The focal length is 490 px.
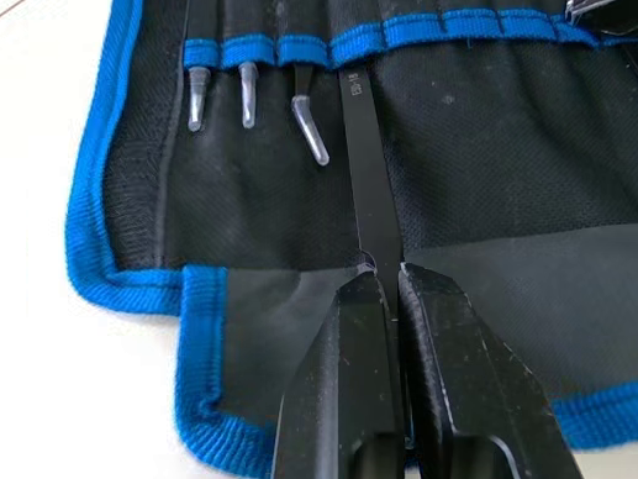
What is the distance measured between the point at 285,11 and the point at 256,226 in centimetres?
8.3

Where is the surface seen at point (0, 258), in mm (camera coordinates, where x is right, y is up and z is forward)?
(-85, -5, 133)

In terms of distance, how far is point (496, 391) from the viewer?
0.060m

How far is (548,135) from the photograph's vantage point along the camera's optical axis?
0.137m

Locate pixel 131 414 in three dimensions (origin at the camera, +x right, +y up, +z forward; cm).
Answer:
(-4.2, -4.0, 11.2)

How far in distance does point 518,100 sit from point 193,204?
100mm

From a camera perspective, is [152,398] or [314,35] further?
[314,35]

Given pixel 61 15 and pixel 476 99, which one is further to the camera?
pixel 61 15

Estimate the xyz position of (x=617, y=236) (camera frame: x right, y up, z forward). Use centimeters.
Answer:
(7.8, 0.1, 12.1)

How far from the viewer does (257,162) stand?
136mm

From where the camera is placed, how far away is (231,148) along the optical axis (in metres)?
0.138

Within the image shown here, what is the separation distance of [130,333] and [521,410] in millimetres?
94

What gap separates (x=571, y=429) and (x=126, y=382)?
0.099 meters

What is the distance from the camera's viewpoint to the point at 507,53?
15.2 cm

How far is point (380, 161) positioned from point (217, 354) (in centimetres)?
6.2

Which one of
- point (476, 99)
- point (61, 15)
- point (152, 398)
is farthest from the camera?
point (61, 15)

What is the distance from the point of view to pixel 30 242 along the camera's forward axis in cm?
13.4

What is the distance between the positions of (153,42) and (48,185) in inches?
2.31

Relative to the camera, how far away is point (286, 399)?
0.065 meters

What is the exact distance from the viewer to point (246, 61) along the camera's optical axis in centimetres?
15.4

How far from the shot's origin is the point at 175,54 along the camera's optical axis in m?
0.159

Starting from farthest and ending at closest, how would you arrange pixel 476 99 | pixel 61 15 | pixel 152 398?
pixel 61 15
pixel 476 99
pixel 152 398
